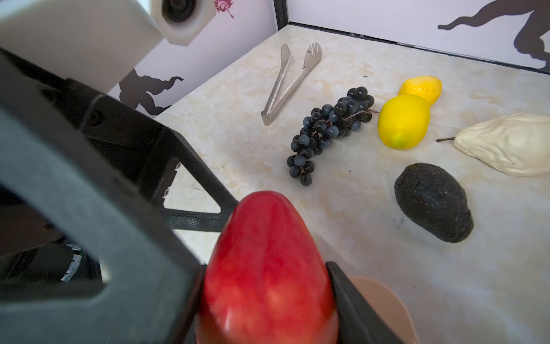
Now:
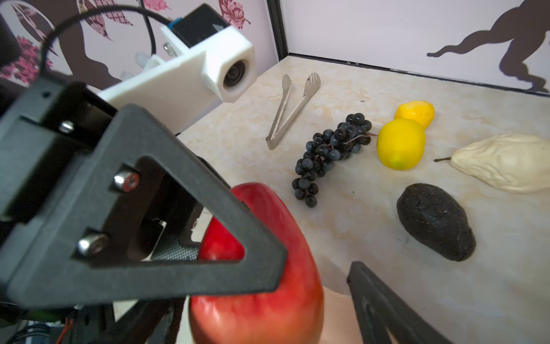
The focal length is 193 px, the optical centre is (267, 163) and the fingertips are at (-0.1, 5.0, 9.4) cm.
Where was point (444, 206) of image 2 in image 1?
[445, 187]
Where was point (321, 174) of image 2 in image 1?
[317, 152]
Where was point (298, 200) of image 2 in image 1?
[292, 178]
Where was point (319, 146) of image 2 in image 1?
[317, 122]
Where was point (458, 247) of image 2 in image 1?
[455, 228]
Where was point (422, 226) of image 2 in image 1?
[420, 206]
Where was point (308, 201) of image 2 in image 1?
[303, 179]
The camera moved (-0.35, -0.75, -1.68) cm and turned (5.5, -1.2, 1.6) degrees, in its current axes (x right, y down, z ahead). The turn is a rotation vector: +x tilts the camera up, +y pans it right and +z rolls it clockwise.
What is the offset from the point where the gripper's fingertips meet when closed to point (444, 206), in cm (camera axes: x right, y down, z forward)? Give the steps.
Same point in image 1: (445, 187)
Lens distortion: small
Without the rotation = (445, 187) rotated by (-5.5, 1.2, -1.6) degrees = (456, 202)
Shift in x = 456 - 444 = 12 px
Pixels from centre = 456 - 267 = 189 px
Depth = (focal length * move right - pixels from centre * move ahead) / shift = (193 * (-0.35) - 189 * (-1.68)) / 12 = (-67.55 - (-317.52)) / 12 = 249.97 / 12 = 20.8 cm
Right of the camera ≈ 19.2 cm
Down from the camera ≈ 4.4 cm
Offset = (right, down, depth) - fingertips = (19.2, 4.4, 20.8) - (-0.1, 5.0, 9.4) = (19.3, -0.6, 11.4) cm
If I closed now, would that point be between the fingertips? no
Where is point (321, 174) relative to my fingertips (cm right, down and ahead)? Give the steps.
Same point in image 1: (317, 152)
Lens distortion: small
Without the rotation = (317, 152) rotated by (-5.5, 1.2, -1.6) degrees = (321, 169)
Shift in y = 169 - 174 = -5 px, too small to triangulate
Depth ≈ 33.3 cm
Right of the camera = (x - centre x) * depth / focal length = (321 - 267) * 33.3 / 193 = 9.3 cm
Down from the camera = (y - centre y) * depth / focal length = (174 - 163) * 33.3 / 193 = 1.9 cm
Offset = (right, down, depth) - fingertips = (9.3, 1.9, 33.3) - (-0.1, 5.0, 9.4) = (9.4, -3.1, 23.9) cm
If I closed now, would that point be between the fingertips? no
